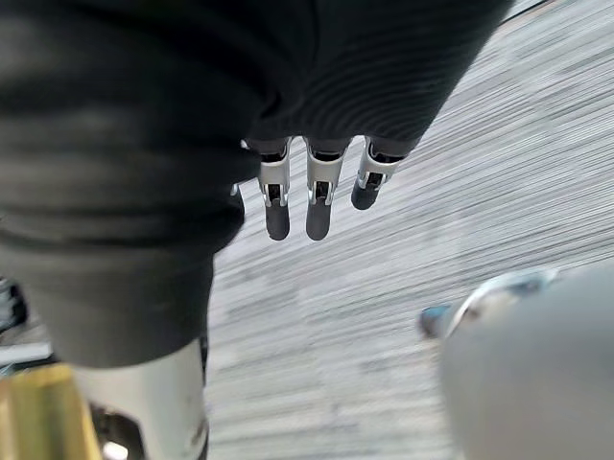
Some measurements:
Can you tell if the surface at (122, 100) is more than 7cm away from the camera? no
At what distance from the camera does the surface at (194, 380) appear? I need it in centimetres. ~6.3cm
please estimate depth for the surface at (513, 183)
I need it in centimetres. ~46.6cm
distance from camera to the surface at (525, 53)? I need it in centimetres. ~47.9cm
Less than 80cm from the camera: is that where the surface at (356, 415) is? yes
